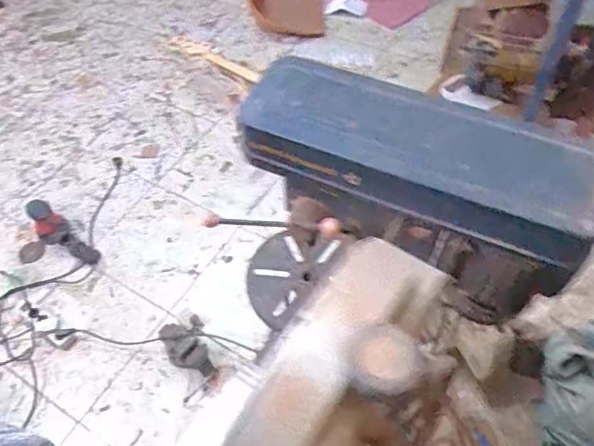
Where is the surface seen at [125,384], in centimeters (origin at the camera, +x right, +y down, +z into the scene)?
(-49.6, 46.5, 141.0)

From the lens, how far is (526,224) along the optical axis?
61.4cm

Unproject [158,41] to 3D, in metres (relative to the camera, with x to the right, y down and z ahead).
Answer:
(-0.655, -0.857, 2.339)

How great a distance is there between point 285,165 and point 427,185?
199 mm

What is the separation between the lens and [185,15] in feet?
7.93

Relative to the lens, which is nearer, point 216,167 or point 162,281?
point 162,281

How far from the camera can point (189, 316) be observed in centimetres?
152.9

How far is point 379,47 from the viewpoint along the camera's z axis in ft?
7.73

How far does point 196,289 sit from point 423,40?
5.120 feet

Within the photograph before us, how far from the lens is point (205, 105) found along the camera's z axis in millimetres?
2122

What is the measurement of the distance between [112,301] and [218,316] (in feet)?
1.14

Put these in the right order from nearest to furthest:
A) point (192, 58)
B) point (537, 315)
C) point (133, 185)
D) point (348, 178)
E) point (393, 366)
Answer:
point (393, 366) → point (348, 178) → point (537, 315) → point (133, 185) → point (192, 58)

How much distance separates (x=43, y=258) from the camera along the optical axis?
163.3cm

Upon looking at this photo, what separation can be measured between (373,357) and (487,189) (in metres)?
0.40

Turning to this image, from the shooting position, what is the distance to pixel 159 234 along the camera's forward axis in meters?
1.71

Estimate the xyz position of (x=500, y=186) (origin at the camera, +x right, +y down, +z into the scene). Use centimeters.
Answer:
(24.6, -4.4, 61.7)

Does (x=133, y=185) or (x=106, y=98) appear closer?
(x=133, y=185)

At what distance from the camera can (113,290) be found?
1.56 m

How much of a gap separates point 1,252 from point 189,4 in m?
1.48

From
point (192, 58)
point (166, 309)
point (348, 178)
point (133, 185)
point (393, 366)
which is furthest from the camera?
point (192, 58)

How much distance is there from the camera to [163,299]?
1.58m

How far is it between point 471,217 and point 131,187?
144.9cm

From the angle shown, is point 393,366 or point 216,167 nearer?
point 393,366
